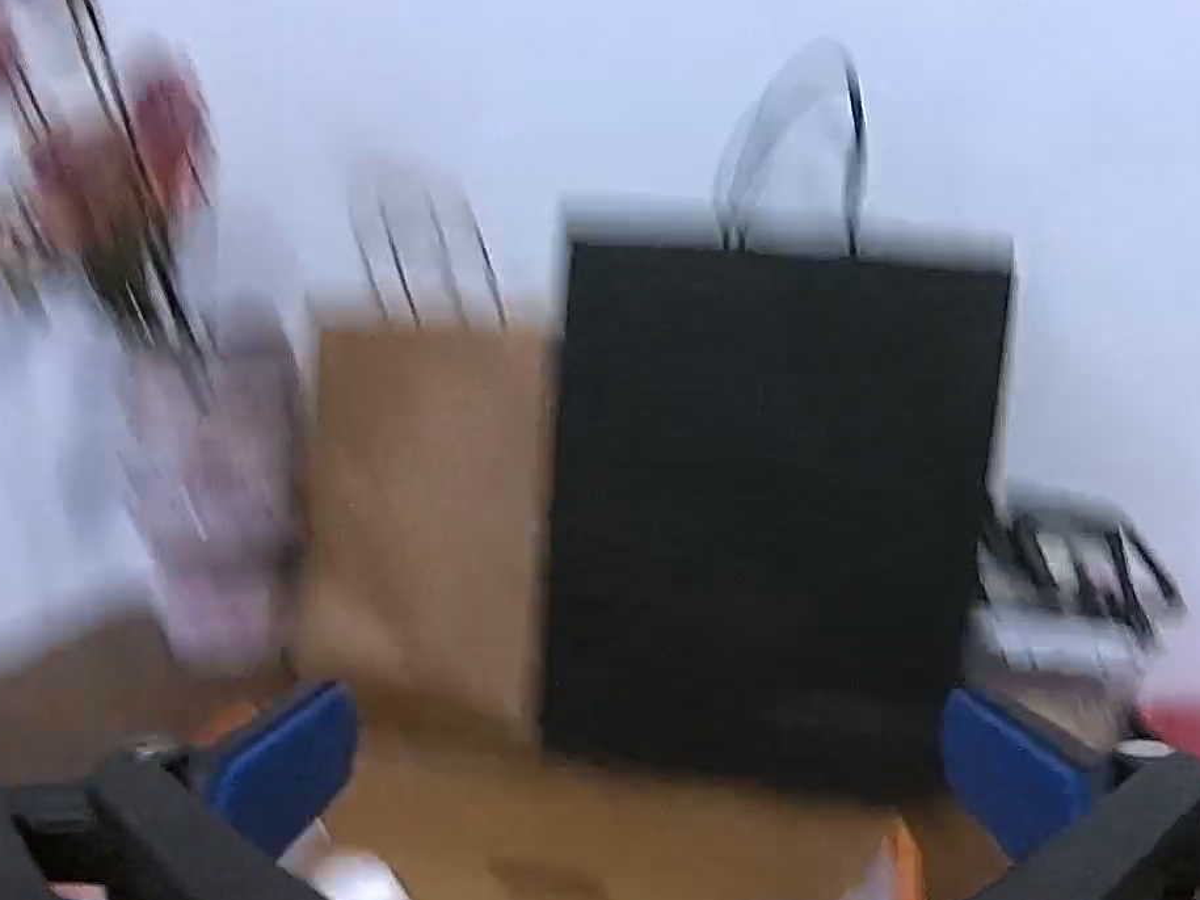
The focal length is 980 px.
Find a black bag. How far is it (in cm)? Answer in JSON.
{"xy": [770, 421], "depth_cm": 51.6}
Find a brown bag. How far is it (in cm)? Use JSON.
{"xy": [436, 416], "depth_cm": 61.9}
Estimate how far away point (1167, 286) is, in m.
0.54
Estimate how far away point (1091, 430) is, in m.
0.57
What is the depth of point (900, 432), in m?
0.50
